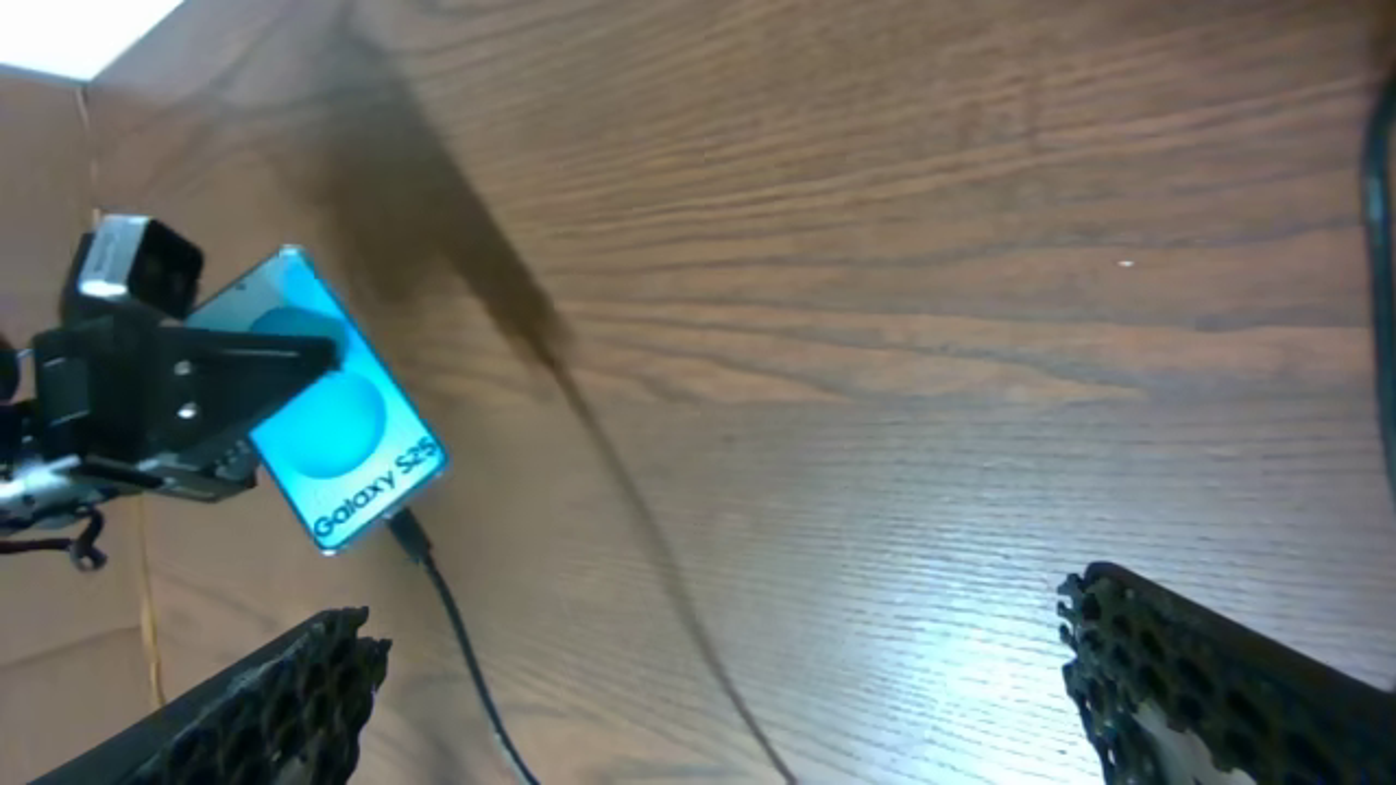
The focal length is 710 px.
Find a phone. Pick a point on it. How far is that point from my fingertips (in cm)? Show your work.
Where the fingertips would meet: pixel (689, 648), depth ≈ 9.5 cm
Phone: pixel (352, 450), depth ≈ 32.0 cm
Forward = object depth - fingertip depth = 32.0 - 9.5 = 22.5 cm
Right of the fingertips ≈ -15.4 cm
Down from the fingertips ≈ -0.7 cm
Straight-line distance = sqrt(forward^2 + right^2 + down^2) = sqrt(22.5^2 + (-15.4)^2 + (-0.7)^2) = 27.3 cm
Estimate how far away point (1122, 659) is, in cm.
7.9
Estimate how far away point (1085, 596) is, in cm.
8.9
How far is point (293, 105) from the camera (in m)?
0.511
